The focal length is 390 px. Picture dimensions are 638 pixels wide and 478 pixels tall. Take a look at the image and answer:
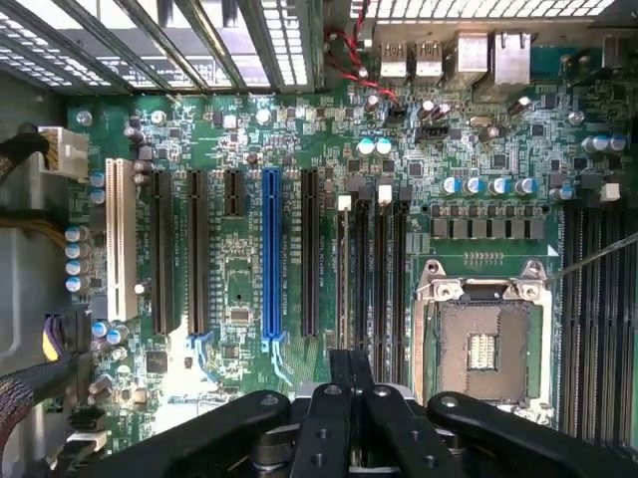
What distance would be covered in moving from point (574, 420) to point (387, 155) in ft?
0.593

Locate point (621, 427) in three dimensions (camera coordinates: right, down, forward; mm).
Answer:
(168, 102, 215)

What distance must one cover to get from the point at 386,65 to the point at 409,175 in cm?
5.8

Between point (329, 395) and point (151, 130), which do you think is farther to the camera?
point (151, 130)

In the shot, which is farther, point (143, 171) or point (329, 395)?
point (143, 171)

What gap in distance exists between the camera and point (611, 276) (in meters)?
0.213

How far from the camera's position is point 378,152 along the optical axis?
0.687ft

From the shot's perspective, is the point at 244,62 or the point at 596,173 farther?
the point at 596,173

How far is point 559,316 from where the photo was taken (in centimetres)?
21.6

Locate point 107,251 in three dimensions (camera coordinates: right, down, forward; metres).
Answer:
(-0.119, 0.004, 0.219)

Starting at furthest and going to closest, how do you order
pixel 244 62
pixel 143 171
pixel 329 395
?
pixel 143 171
pixel 244 62
pixel 329 395

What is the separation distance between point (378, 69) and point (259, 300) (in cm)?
13.9

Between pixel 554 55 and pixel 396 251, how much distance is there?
0.429 feet

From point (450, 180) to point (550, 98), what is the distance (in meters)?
0.073

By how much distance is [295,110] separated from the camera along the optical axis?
0.215 meters

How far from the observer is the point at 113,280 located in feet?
0.670

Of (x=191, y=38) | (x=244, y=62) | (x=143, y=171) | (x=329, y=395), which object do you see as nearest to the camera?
(x=329, y=395)

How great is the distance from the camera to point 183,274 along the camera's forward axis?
0.219 m

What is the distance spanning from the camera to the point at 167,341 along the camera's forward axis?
0.726 feet

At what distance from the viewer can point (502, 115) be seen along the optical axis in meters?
0.212

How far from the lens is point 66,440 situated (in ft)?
0.713

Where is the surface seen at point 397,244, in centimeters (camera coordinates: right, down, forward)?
(4.3, 0.1, 21.3)

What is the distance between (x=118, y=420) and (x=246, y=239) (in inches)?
5.06
